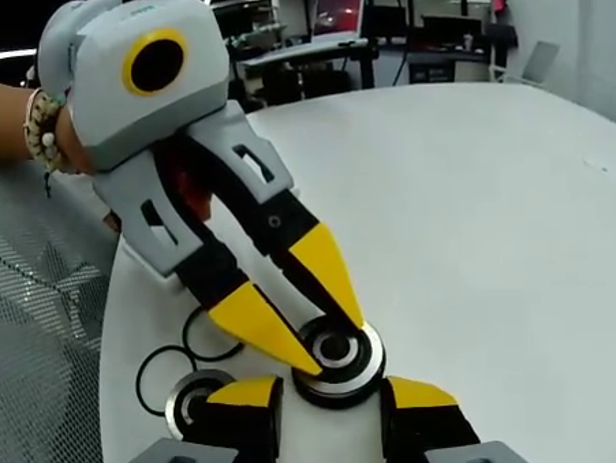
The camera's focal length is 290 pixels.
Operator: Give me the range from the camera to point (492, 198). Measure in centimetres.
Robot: 22 cm
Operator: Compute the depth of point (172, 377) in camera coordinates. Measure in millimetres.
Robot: 133 mm
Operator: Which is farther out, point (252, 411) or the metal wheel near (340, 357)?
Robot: the metal wheel near (340, 357)
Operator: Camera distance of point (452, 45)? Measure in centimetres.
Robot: 188 cm
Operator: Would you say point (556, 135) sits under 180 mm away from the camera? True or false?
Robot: false
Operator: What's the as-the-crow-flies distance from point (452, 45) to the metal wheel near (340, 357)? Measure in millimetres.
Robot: 2715 mm
